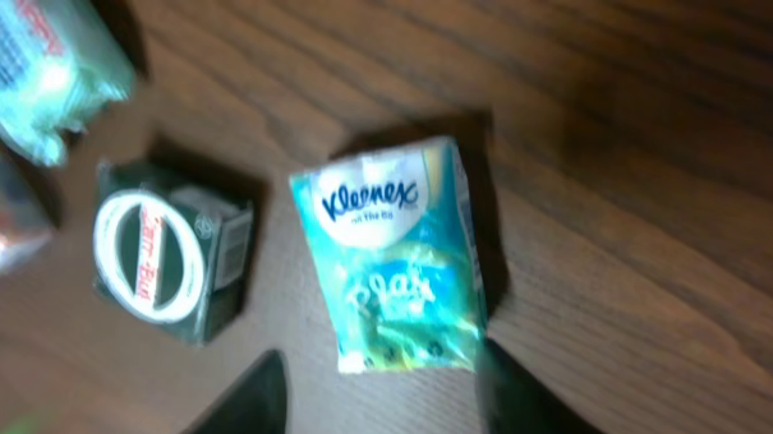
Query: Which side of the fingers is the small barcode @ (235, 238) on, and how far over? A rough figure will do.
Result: left 5 cm
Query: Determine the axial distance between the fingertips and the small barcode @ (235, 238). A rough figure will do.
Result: 8 cm
